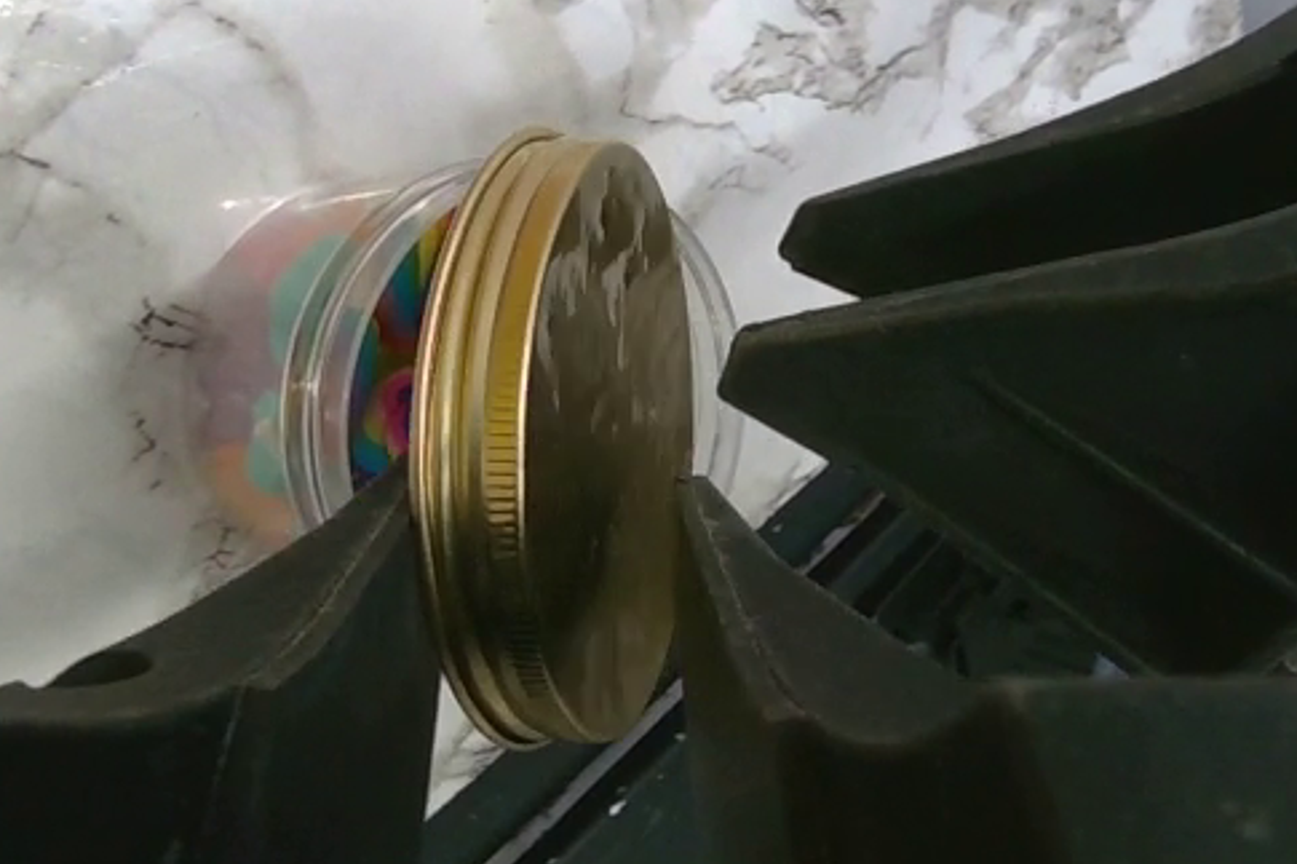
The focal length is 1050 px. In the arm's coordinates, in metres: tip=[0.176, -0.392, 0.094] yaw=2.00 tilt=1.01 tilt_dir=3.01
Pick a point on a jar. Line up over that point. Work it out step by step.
Jar: at (314, 303)
Where the gripper would land: (563, 503)
Gap right in the image ≈ -0.023 m
Gap up in the image ≈ 0.028 m
Image right, in the arm's axes = (cos(yaw), sin(yaw)) = (cos(2.00), sin(2.00)) = (-0.416, 0.909)
Image up, in the arm's axes = (-sin(yaw), cos(yaw)) = (-0.909, -0.416)
Move = gap right · image right + gap up · image up = -0.023 · (-0.416, 0.909) + 0.028 · (-0.909, -0.416) = (-0.016, -0.033) m
Target = tip + move = (0.176, -0.392) + (-0.016, -0.033) = (0.160, -0.425) m
Length of the move = √((-0.016)² + (-0.033)²) = 0.037 m
Already lined up (within 0.02 m)? 0.037 ≥ 0.02, so no
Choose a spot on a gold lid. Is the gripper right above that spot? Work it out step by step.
Gold lid: at (552, 405)
Where the gripper would land: (563, 503)
Gap right in the image ≈ -0.012 m
Gap up in the image ≈ 0.017 m
Image right, in the arm's axes = (cos(yaw), sin(yaw)) = (cos(2.00), sin(2.00)) = (-0.416, 0.909)
Image up, in the arm's axes = (-sin(yaw), cos(yaw)) = (-0.909, -0.416)
Move = gap right · image right + gap up · image up = -0.012 · (-0.416, 0.909) + 0.017 · (-0.909, -0.416) = (-0.010, -0.018) m
Target = tip + move = (0.176, -0.392) + (-0.010, -0.018) = (0.166, -0.410) m
Length of the move = √((-0.010)² + (-0.018)²) = 0.021 m
Lined up (within 0.02 m)? 0.021 ≥ 0.02, so no
